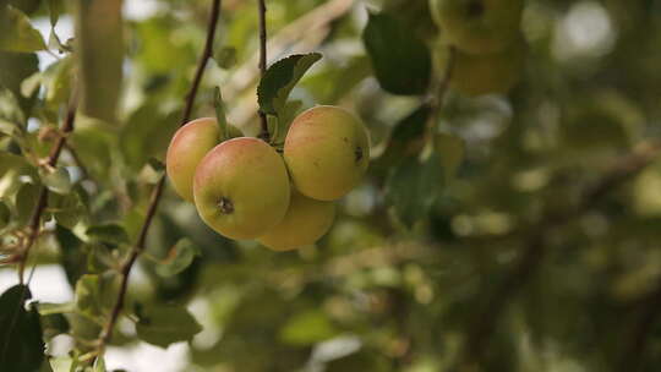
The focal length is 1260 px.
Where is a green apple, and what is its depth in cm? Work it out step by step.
Location: (241, 189)
Edges: (239, 239), (245, 137)
Apparent size = √((245 - 239)² + (239 - 137)²) = 102 px
Actual size ≈ 5.6 cm
Depth = focal length · actual size / apparent size = 1260 · 5.6 / 102 = 69.2 cm
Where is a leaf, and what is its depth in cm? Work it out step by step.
Location: (397, 55)
Edges: (371, 14), (420, 93)
Apparent size = √((420 - 371)² + (93 - 14)²) = 93 px
Actual size ≈ 6.6 cm
Depth = focal length · actual size / apparent size = 1260 · 6.6 / 93 = 89.4 cm
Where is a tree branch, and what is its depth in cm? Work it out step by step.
Location: (43, 191)
Edges: (18, 279), (75, 91)
Apparent size = √((75 - 18)² + (279 - 91)²) = 196 px
Actual size ≈ 12.5 cm
Depth = focal length · actual size / apparent size = 1260 · 12.5 / 196 = 80.4 cm
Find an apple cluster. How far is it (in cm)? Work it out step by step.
Location: (271, 176)
Edges: (173, 184), (366, 167)
Apparent size = √((366 - 173)² + (184 - 167)²) = 194 px
Actual size ≈ 10.9 cm
Depth = focal length · actual size / apparent size = 1260 · 10.9 / 194 = 70.8 cm
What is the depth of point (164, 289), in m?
1.021
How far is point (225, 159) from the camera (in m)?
0.686
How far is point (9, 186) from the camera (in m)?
0.790
